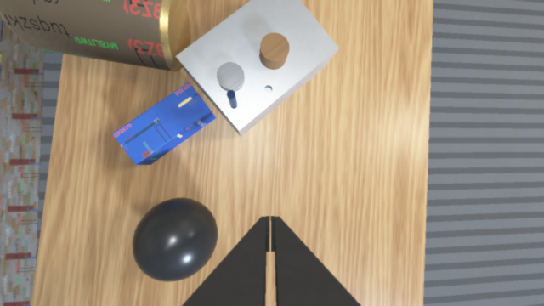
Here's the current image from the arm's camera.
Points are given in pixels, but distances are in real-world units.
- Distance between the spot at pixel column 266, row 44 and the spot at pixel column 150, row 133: 0.126m
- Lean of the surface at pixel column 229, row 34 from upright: 90°
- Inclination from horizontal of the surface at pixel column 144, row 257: 26°
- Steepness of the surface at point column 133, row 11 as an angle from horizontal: 12°
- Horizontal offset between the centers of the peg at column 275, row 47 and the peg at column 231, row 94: 0.056m
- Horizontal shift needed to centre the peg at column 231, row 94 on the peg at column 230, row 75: 0.023m
